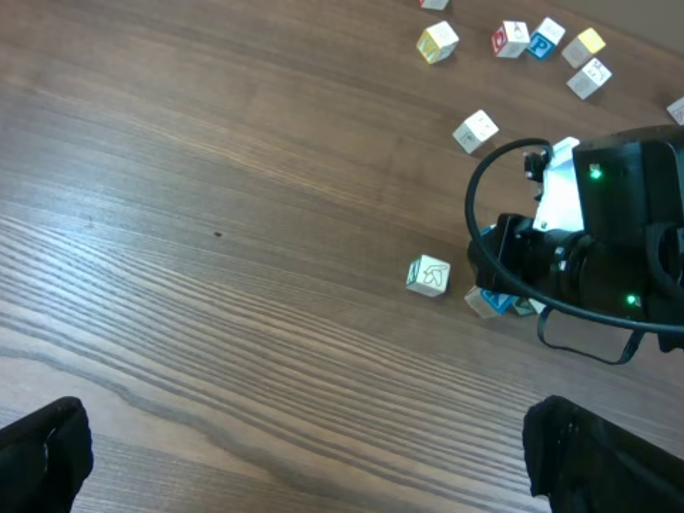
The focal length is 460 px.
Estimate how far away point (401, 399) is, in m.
0.432
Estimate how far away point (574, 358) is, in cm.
47.6
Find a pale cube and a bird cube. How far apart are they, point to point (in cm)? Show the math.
Pale cube: at (512, 36), depth ≈ 54.3 cm
Bird cube: at (439, 40), depth ≈ 52.2 cm
Offset across the image ≈ 9.3 cm
Depth offset = 54.3 - 52.2 = 2.1 cm
Total distance = √(offset across the image² + depth offset²) = √(9.3² + 2.1²) = 9.5 cm
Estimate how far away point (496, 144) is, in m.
0.532
